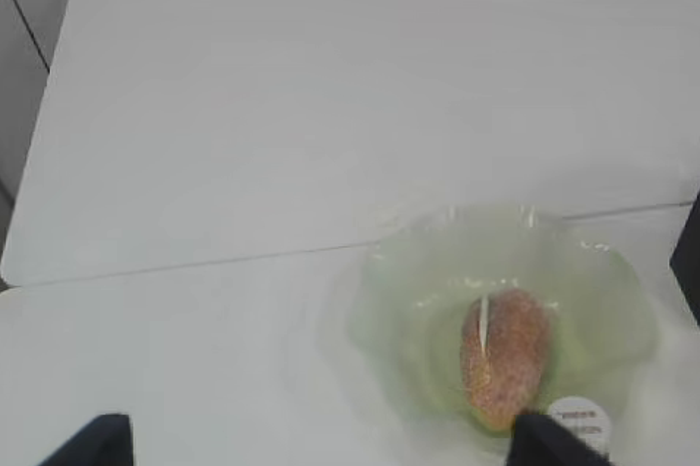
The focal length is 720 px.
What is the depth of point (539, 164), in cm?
69.6
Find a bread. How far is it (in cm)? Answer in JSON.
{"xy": [504, 359], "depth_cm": 50.0}
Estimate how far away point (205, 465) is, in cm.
54.1
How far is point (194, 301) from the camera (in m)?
0.643
